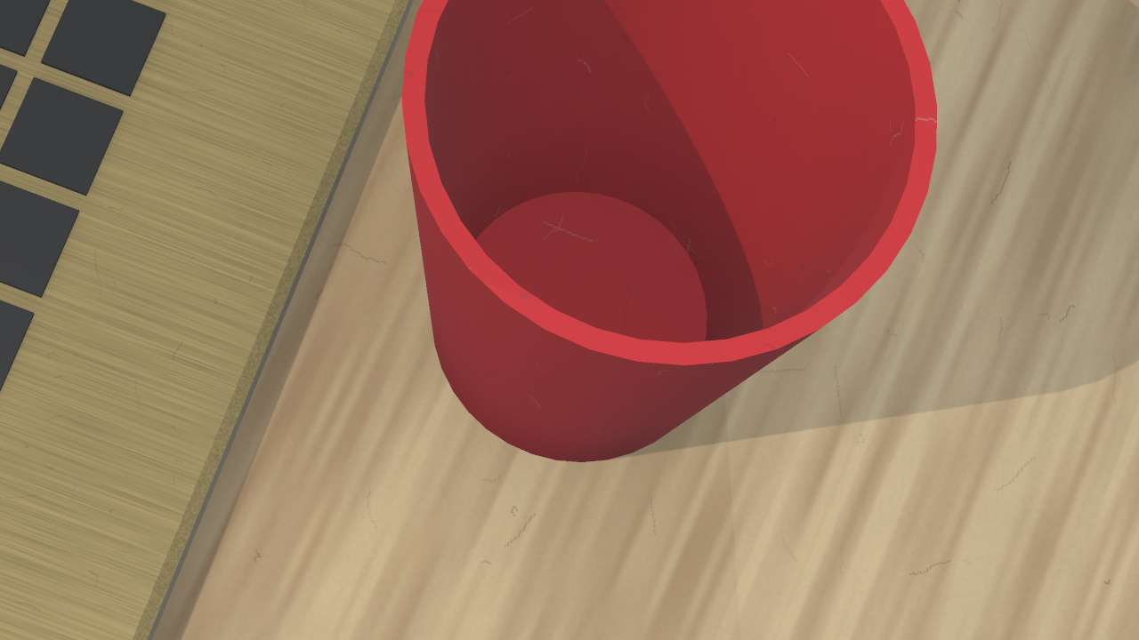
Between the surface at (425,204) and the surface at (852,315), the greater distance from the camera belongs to the surface at (852,315).
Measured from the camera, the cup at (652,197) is 0.439 m away.
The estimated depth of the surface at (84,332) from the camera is 0.420 m.
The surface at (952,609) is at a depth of 0.436 m.
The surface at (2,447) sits 0.413 m from the camera.
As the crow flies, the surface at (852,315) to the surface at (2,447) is 0.147 m.
